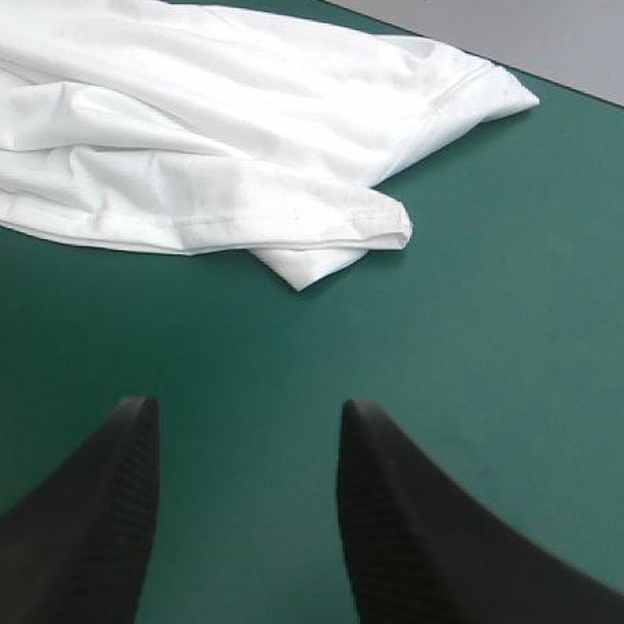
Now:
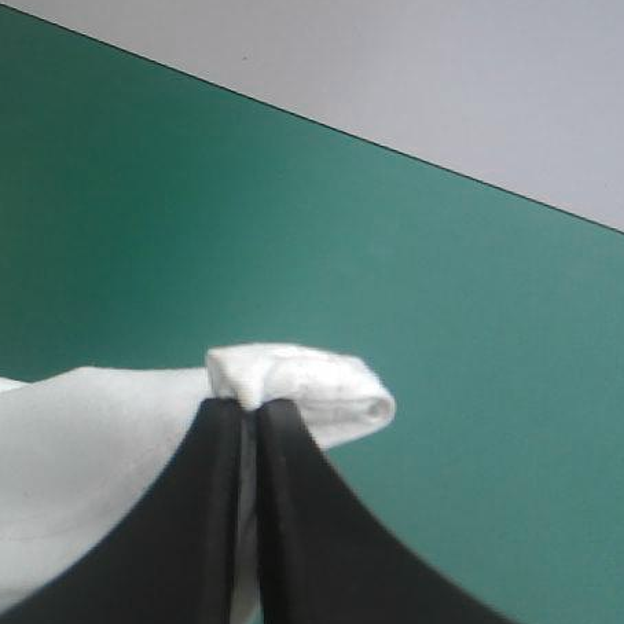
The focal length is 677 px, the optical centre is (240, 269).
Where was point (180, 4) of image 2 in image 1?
out of view
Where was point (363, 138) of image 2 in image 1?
[585, 87]
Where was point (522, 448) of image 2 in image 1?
out of view
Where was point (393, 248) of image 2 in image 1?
[618, 220]
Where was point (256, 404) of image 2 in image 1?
moved
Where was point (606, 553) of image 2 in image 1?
out of view
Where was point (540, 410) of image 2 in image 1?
out of view
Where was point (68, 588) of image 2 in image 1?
on the gripper
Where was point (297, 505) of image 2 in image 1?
on the gripper
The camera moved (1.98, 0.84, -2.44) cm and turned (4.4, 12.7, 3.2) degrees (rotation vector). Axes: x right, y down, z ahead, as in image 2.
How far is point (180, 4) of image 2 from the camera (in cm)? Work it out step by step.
Same point in image 1: out of view, so can't triangulate
Estimated depth ≈ 56.7 cm
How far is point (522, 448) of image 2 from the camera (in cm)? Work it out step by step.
Same point in image 1: out of view, so can't triangulate
Estimated depth ≈ 37.3 cm
